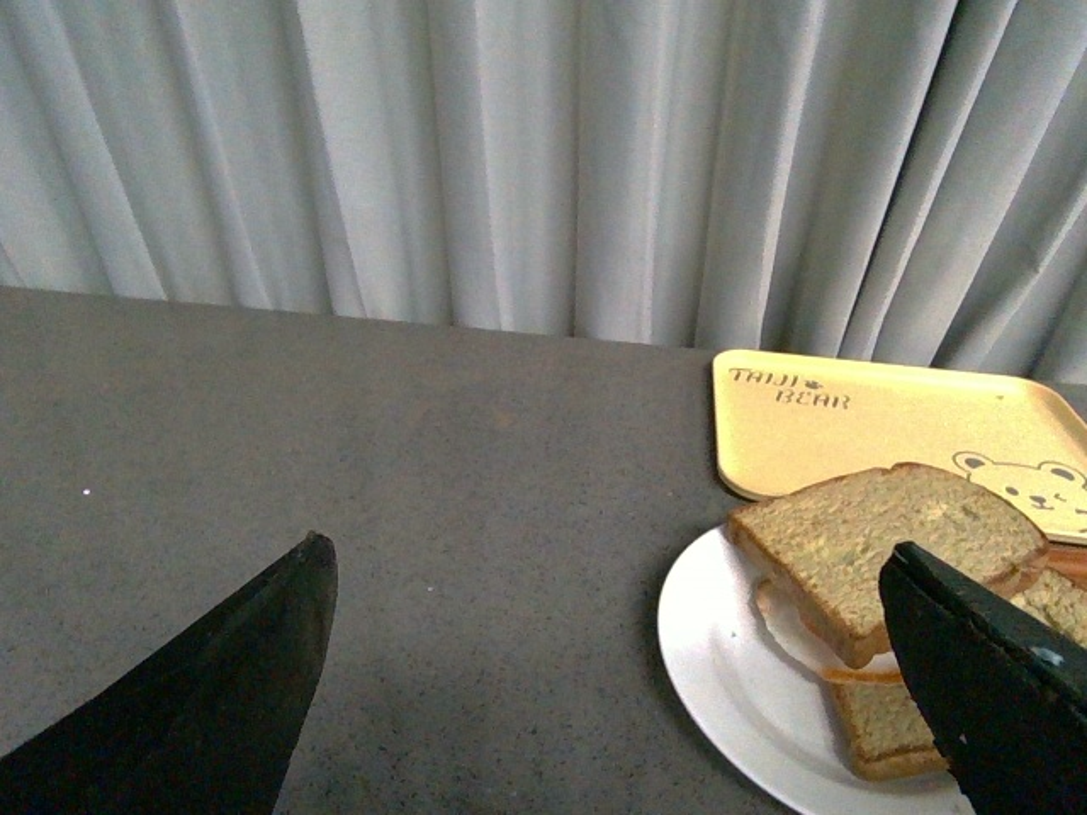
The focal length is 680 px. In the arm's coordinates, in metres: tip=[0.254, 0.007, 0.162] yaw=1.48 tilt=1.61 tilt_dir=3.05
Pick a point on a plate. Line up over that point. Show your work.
Plate: pixel (765, 713)
Spot straight below the gripper: below the image
Gap right in the image ~ 0.111 m
Gap up in the image ~ 0.151 m
Image right, in the arm's axes = (cos(yaw), sin(yaw)) = (cos(1.48), sin(1.48)) = (0.091, 0.996)
Image up, in the arm's axes = (-sin(yaw), cos(yaw)) = (-0.996, 0.091)
Move = gap right * image right + gap up * image up = 0.111 * (0.091, 0.996) + 0.151 * (-0.996, 0.091) = (-0.140, 0.124) m
Goal = tip + move = (0.254, 0.007) + (-0.140, 0.124) = (0.114, 0.131) m
Length of the move = sqrt((-0.140)**2 + 0.124**2) = 0.187 m
Lined up already (within 0.02 m)? 0.187 >= 0.02, so no
